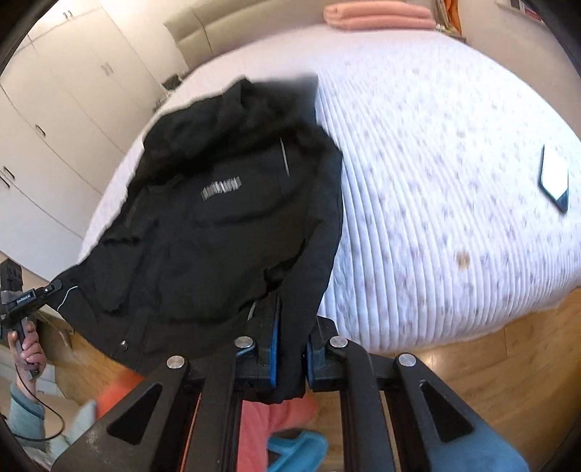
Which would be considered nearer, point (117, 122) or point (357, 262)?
point (357, 262)

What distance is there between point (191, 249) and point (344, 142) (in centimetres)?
30.2

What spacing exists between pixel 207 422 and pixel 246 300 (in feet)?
0.671

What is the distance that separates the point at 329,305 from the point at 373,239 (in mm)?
93

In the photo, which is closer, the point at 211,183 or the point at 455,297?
the point at 455,297

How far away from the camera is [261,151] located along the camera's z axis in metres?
0.358

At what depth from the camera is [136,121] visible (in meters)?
1.448

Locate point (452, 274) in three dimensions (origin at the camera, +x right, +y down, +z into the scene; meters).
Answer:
(0.191, 0.039, 0.205)

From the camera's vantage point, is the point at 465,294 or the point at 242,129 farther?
the point at 242,129

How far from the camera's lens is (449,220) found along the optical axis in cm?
22.8

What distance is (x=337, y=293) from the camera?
241 millimetres

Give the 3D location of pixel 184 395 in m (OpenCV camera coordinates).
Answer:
(-0.035, 0.052, 0.055)

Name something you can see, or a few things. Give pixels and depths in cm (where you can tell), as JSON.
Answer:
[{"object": "black jacket", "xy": [217, 236], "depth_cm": 30.4}, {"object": "white wardrobe", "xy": [54, 108]}, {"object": "phone", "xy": [553, 178]}, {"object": "quilted bed", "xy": [435, 181], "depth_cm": 25.7}, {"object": "blue slipper", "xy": [298, 453]}]

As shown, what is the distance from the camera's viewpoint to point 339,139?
1.154 feet

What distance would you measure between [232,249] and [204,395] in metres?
0.244

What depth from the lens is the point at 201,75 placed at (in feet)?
3.611

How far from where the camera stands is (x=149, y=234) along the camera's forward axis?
0.353 m

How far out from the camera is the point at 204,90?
0.861m
